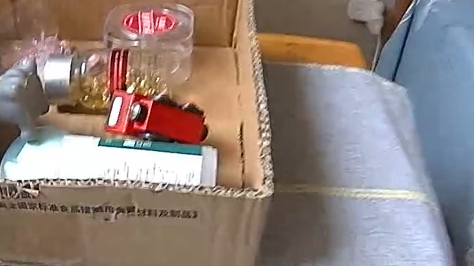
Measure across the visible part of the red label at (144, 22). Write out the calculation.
True size ≈ 4.5 cm
Edge pixels: (122, 22), (177, 22)
Size in pixels = 177 - 122 = 55 px
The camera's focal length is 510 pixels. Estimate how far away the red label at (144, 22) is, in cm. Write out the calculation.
Depth = focal length * true size / size in pixels = 510 * 4.5 / 55 = 41.7 cm
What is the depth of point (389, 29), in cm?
109.9
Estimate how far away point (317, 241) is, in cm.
32.4
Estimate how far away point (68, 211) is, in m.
0.26
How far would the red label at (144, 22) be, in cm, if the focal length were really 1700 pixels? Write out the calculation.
Depth = focal length * true size / size in pixels = 1700 * 4.5 / 55 = 139.1 cm
